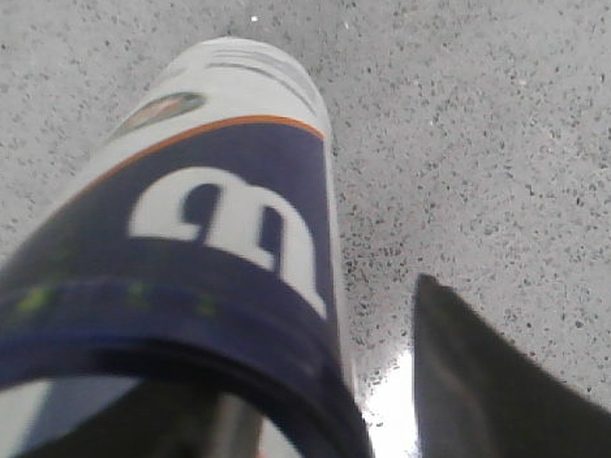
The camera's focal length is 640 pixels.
### Which is nearer in depth, the point at <188, 154> or the point at <594, 42>?
the point at <188, 154>

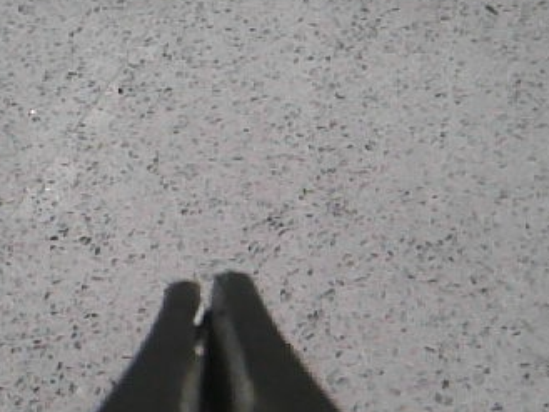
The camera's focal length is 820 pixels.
### Which is nearer in depth, the point at <311, 346> or the point at <279, 69>?
the point at <311, 346>

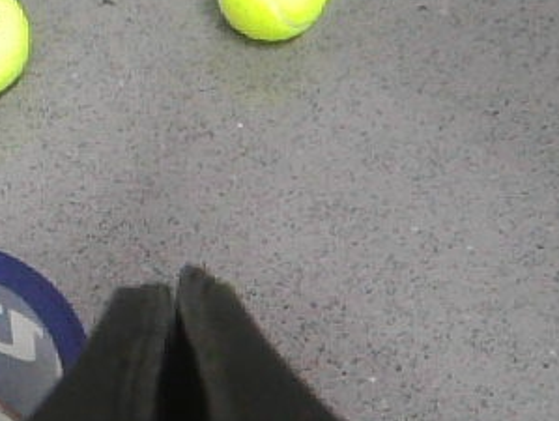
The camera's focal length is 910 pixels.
### Which is nearer in depth, the point at <135, 8> or the point at <223, 296>?
the point at <223, 296>

